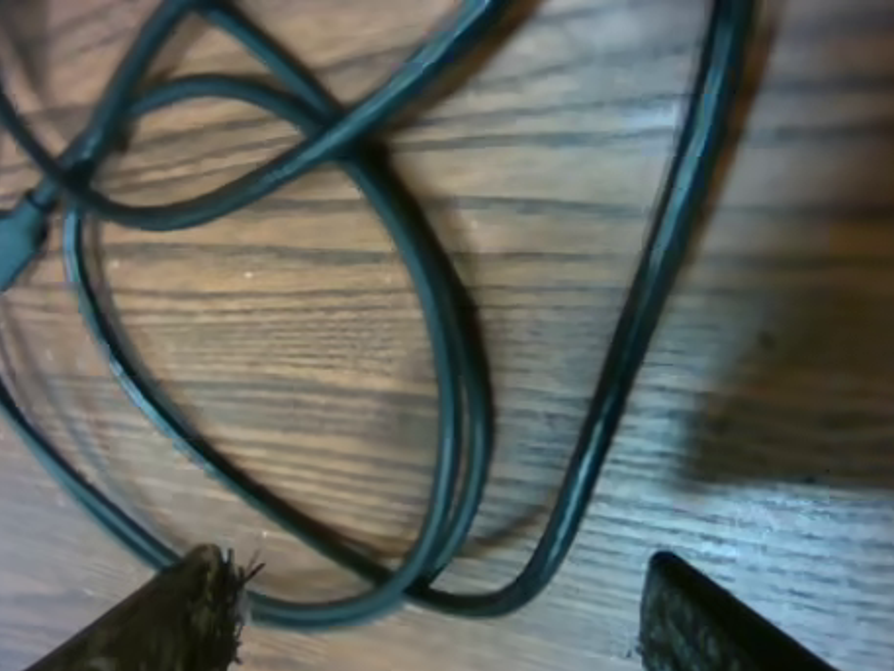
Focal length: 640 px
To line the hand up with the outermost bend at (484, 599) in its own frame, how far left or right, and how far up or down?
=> right by 0.8 cm / down by 3.6 cm
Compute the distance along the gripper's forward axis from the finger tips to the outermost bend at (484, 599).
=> 3.1 cm
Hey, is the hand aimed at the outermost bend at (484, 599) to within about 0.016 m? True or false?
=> false
